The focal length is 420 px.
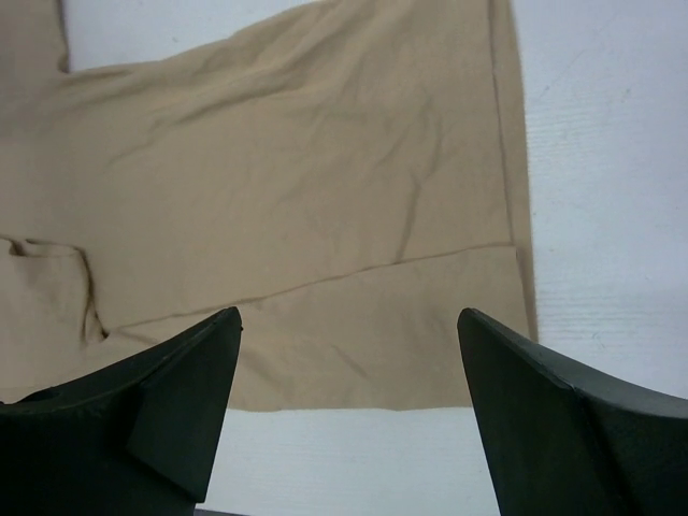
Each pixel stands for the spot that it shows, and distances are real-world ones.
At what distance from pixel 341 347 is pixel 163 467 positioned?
26.7 cm

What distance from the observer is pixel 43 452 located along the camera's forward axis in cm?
5.5

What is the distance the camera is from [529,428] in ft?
0.294

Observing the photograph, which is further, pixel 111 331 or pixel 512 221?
pixel 111 331

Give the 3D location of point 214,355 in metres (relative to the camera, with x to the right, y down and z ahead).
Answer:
(-0.039, 0.026, 0.120)

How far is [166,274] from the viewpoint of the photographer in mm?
396

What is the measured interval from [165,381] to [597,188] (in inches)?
11.54

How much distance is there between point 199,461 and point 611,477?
0.093 meters

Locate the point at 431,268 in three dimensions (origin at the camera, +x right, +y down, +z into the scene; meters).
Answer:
(0.060, 0.003, 0.322)

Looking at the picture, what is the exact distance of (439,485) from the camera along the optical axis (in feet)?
1.119

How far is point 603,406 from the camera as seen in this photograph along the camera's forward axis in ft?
0.208

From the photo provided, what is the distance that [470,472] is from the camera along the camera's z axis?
13.07 inches

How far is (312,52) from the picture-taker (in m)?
0.332

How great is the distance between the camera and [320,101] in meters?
0.335

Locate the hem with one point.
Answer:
[355, 406]

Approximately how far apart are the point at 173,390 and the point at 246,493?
364mm

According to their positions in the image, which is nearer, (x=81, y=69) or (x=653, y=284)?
(x=653, y=284)
